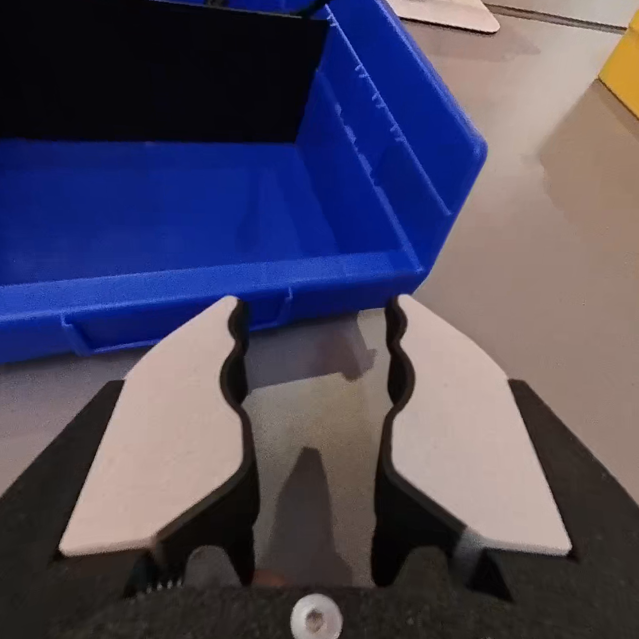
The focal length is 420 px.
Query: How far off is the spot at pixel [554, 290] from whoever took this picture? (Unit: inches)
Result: 10.7 inches
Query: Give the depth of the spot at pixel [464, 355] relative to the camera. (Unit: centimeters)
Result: 9.9 centimeters
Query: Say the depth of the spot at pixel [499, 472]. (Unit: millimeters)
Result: 70 millimeters
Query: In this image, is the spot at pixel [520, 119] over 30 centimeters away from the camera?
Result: Yes
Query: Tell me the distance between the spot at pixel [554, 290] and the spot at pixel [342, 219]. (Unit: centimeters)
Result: 15.0 centimeters
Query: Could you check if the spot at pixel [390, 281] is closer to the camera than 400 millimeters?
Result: Yes
